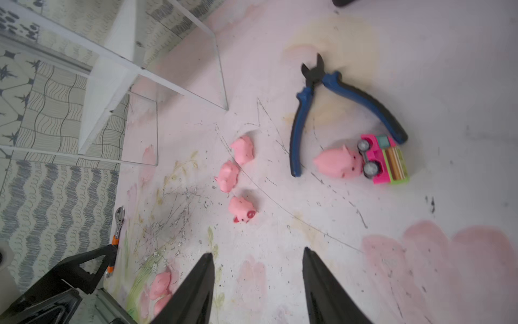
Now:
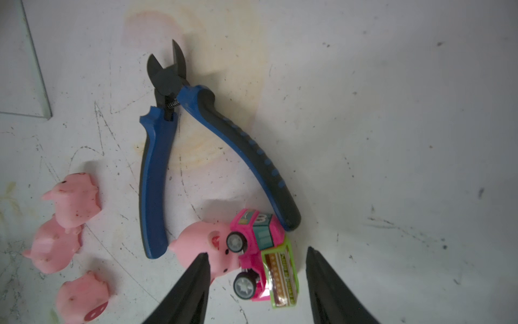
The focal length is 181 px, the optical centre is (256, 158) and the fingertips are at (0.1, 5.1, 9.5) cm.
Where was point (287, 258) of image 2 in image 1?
[401, 154]
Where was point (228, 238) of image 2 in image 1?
[359, 143]
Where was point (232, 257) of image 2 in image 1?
[358, 161]
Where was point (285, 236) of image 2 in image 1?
[397, 146]
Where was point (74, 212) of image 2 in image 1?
[245, 153]
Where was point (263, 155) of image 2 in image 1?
[380, 102]
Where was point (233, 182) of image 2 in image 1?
[352, 127]
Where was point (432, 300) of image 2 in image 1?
out of view
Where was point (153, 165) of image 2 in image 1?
[300, 120]
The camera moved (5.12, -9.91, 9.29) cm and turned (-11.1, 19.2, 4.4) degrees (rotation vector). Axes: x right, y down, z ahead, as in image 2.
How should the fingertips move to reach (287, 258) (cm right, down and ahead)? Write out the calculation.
Same point in image 1: (401, 154)
Lens distortion: small
Without the rotation = (401, 154) rotated by (11.1, -19.2, -4.4) degrees = (321, 114)
Parallax in y = 114 - 258 = -144 px
Pixels from centre = 114 - 158 = -44 px
Depth = (focal length · move down - pixels from centre · move ahead) / parallax = (181 · (-9.91) - (-44) · 9.29) / (-144) = (-1793.71 - (-408.76)) / (-144) = -1384.95 / (-144) = 9.6 cm
Right of the camera ≈ 1.7 cm
Down from the camera ≈ 4.9 cm
From the fingertips = (right, down, depth) - fingertips = (1.7, 4.9, 9.6) - (0.1, 5.1, 9.5) = (1.6, -0.2, 0.1) cm
Would closing now pinch that exact spot? yes
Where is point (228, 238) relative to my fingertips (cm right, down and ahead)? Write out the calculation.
Same point in image 1: (359, 143)
Lens distortion: small
Without the rotation = (359, 143) rotated by (11.1, -19.2, -4.4) degrees = (289, 105)
Parallax in y = 105 - 238 = -133 px
Pixels from centre = 105 - 158 = -53 px
Depth = (focal length · move down - pixels from centre · move ahead) / parallax = (181 · (-9.91) - (-53) · 9.29) / (-133) = (-1793.71 - (-492.37)) / (-133) = -1301.34 / (-133) = 9.8 cm
Right of the camera ≈ -1.5 cm
Down from the camera ≈ 4.0 cm
From the fingertips = (right, down, depth) - fingertips = (-1.5, 4.0, 9.8) - (0.1, 5.1, 9.5) = (-1.6, -1.1, 0.3) cm
Would closing now pinch that exact spot? maybe
